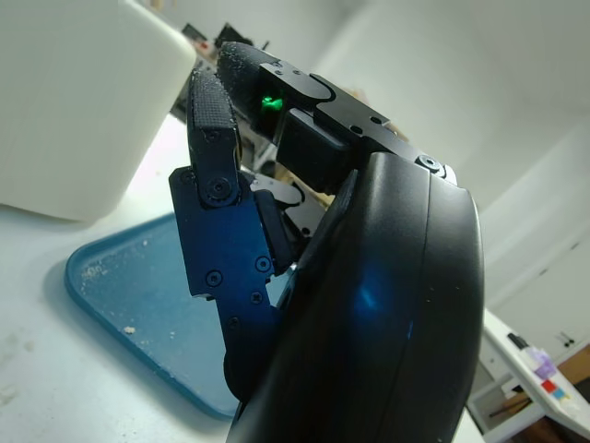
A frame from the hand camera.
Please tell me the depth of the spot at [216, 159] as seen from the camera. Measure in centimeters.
7.6 cm
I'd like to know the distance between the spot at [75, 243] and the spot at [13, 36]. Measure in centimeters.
11.4 cm
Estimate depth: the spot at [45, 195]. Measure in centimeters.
16.3 cm
